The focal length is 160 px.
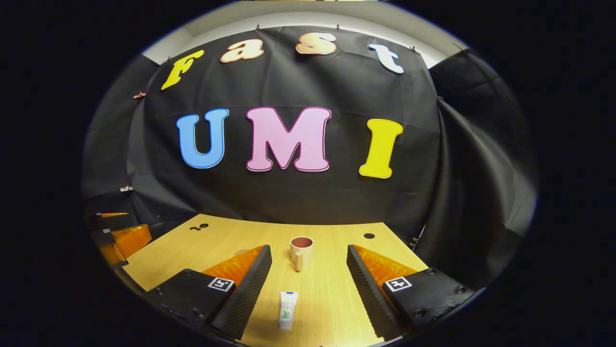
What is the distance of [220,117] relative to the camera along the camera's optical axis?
22.66 inches

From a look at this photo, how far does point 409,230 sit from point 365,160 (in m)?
0.606

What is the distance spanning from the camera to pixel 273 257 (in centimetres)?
50.7

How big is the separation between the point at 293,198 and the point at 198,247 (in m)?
0.533

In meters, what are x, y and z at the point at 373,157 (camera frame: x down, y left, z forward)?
(-0.104, -0.296, 0.664)

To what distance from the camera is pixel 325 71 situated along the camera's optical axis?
55.5cm

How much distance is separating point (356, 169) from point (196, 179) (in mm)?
831

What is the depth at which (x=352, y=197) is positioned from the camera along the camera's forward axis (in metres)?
0.741

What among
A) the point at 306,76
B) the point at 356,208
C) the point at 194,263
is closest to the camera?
the point at 194,263

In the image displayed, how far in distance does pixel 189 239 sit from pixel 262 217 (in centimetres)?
43.3

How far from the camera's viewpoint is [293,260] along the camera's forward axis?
1.537 ft

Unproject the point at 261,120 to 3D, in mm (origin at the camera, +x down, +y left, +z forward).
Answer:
(-278, 206, 603)

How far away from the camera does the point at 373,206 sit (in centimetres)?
75.9

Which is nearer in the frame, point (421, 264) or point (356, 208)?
point (421, 264)

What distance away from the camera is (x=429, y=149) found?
641mm

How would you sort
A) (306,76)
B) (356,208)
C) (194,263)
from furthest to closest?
(356,208), (306,76), (194,263)

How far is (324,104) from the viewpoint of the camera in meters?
0.606

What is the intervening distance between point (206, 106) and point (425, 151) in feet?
3.769

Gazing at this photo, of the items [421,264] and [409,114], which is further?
[409,114]

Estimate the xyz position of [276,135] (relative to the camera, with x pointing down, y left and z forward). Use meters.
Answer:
(-0.202, 0.138, 0.625)

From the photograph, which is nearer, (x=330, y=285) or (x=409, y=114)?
(x=330, y=285)

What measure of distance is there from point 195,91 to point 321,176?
83.4 cm

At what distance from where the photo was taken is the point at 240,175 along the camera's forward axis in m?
0.684
